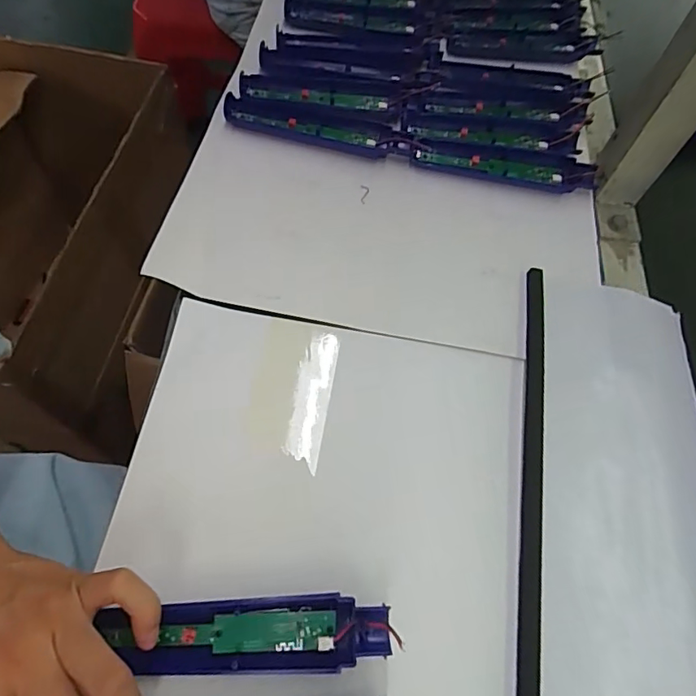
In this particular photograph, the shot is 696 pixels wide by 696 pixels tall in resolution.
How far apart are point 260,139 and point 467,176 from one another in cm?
19.7

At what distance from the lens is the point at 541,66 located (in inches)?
22.76

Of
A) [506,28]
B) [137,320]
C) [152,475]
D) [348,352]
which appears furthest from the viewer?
[137,320]

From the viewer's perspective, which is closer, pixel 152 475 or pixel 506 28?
pixel 152 475

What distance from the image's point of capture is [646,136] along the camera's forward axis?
1.393 feet

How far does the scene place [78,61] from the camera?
0.882 m

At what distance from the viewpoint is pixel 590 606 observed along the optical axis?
31.9 centimetres

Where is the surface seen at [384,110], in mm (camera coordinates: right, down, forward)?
(36, -232, 493)

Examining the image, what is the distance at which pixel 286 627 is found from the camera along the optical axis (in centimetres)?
28.8

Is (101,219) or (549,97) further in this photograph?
(101,219)

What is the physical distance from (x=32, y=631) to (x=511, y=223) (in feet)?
1.438

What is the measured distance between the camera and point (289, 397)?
373mm

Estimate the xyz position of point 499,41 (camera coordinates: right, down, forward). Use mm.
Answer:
(176, -355, 585)

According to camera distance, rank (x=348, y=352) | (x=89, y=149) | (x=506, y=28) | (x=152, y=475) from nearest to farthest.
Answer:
(x=152, y=475) → (x=348, y=352) → (x=506, y=28) → (x=89, y=149)

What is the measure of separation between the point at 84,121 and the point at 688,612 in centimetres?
115.2

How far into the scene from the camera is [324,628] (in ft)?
0.946

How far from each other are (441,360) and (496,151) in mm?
234

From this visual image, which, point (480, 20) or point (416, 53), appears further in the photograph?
point (480, 20)

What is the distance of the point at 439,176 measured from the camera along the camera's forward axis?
1.560 feet

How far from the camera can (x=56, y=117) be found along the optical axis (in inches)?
38.24

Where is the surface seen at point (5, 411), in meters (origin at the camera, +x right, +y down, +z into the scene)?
(-0.428, 0.079, 0.631)

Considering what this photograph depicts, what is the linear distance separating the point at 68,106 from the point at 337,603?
104.0 cm

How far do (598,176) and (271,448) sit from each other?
0.388 meters
